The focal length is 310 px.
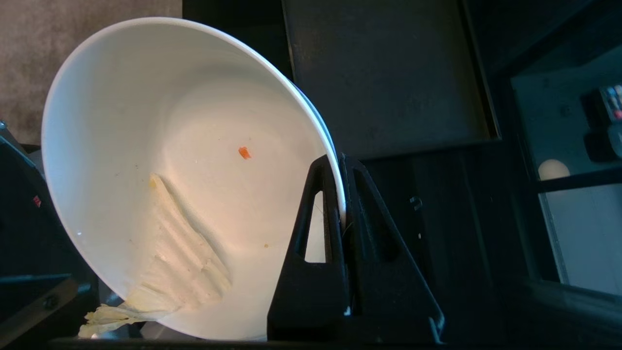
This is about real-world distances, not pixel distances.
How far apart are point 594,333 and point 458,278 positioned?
164mm

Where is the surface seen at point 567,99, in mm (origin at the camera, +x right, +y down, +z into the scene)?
(351, -109, 429)

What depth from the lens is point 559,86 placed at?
0.432 metres

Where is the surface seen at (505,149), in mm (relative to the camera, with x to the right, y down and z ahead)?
(254, -38, 412)

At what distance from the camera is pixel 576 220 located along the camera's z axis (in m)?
0.397

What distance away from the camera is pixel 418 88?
0.416 metres

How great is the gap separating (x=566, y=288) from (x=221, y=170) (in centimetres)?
43.5

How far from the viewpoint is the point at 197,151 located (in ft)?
0.586

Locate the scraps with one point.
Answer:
(180,263)

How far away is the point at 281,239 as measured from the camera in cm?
18.0

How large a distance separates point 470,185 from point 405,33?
22.2cm

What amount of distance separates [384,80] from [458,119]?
0.109 m

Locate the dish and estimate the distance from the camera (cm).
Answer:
(184, 166), 18.2 cm

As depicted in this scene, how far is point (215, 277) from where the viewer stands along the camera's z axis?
0.175 meters

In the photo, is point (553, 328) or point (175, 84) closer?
point (175, 84)

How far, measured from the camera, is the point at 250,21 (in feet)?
1.395

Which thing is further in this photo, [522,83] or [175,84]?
[522,83]

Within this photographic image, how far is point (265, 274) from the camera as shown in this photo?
17.8 cm
